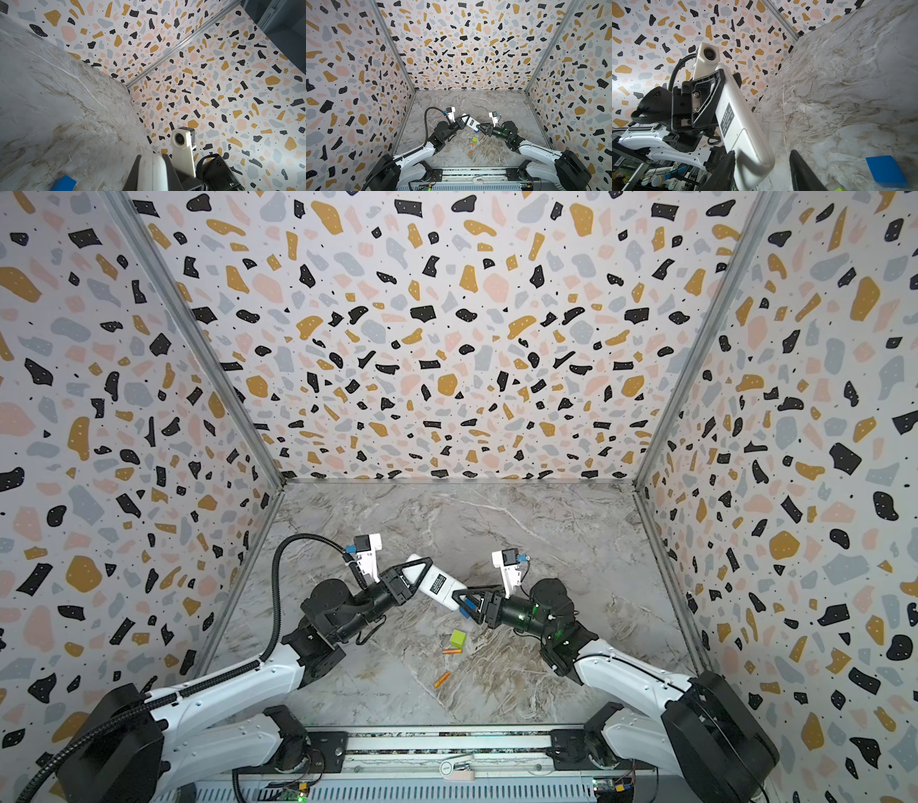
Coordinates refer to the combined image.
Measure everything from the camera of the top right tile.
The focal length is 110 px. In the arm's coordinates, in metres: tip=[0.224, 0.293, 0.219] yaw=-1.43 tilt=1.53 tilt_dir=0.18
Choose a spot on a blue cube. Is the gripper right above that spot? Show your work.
Blue cube: pixel (887, 170)
Where the gripper would land: (761, 155)
Gap right in the picture ~ 0.064 m
Gap up in the picture ~ 0.020 m, after correcting for the viewing angle (in raw pixels, the point is below the landing spot)
Picture right, in the arm's axes = (cos(yaw), sin(yaw)) = (cos(-1.43), sin(-1.43)) = (0.140, -0.990)
Picture up, in the arm's axes = (-sin(yaw), cos(yaw)) = (0.990, 0.140)
Move = gap right * picture right + gap up * picture up = 0.064 * (0.140, -0.990) + 0.020 * (0.990, 0.140) = (0.029, -0.061) m
Target = tip + move = (0.224, 0.293) + (0.029, -0.061) = (0.253, 0.232) m
Length of the move = sqrt(0.029**2 + (-0.061)**2) = 0.068 m
Lined up (within 0.02 m)? 0.068 >= 0.02, so no
